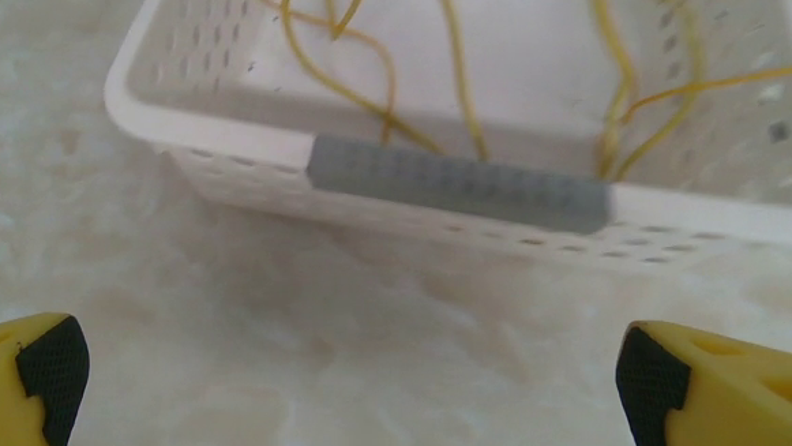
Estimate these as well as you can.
Farther one, the white basket near (206, 82) or the grey strip near (544, 199)? Answer in JSON. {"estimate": "white basket"}
Please estimate the real-world length of the grey strip near (544, 199), taking its longest visible dimension. (Unit: centimeters) Answer in JSON. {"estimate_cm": 7.9}
